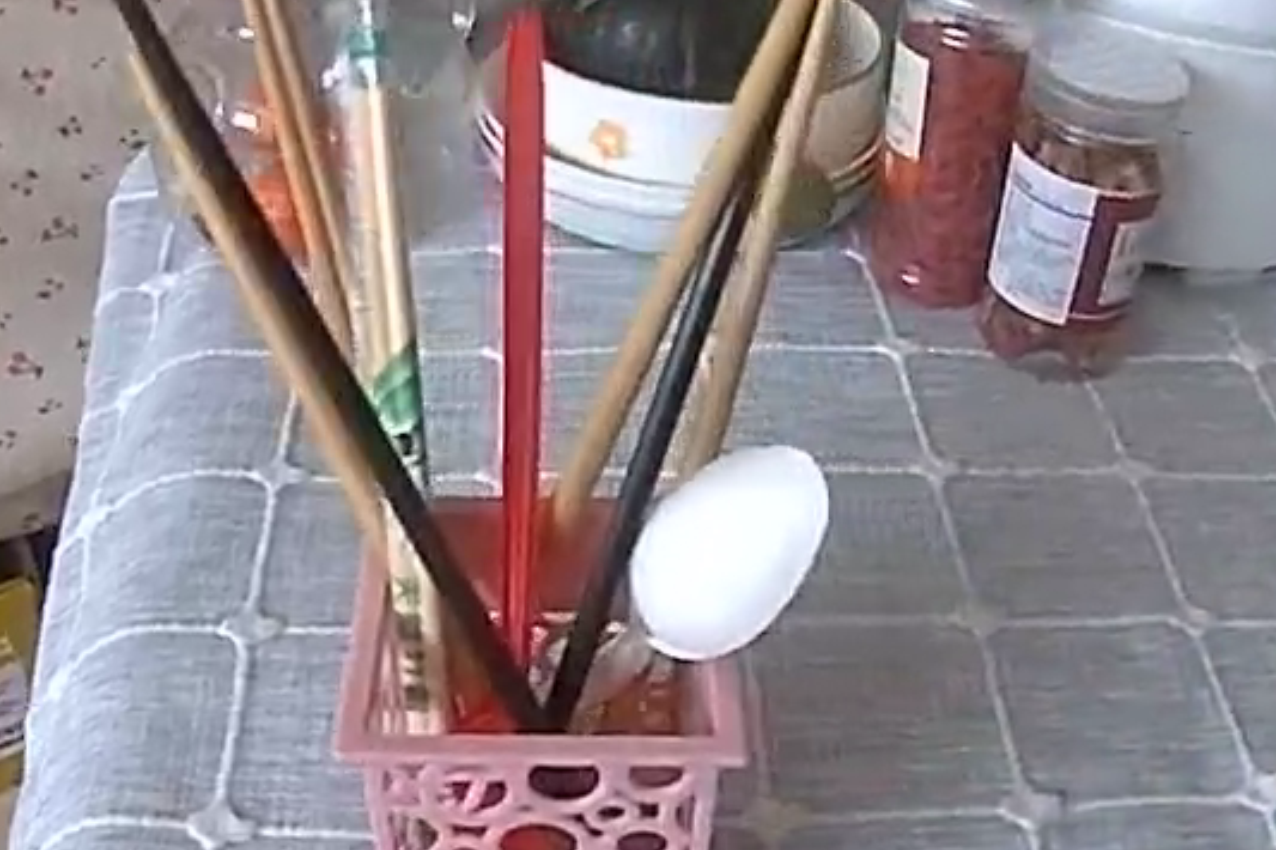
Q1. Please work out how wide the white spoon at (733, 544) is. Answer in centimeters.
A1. Probably around 3.1 centimeters.

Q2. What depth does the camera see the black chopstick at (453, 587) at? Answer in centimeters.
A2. It's 27.5 centimeters away.

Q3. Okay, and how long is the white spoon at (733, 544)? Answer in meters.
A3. Probably 0.044 meters.

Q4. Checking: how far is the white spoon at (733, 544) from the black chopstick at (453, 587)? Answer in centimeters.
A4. Estimated: 5.3 centimeters.

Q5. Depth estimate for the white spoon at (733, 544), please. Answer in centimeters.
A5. Depth: 26.2 centimeters.

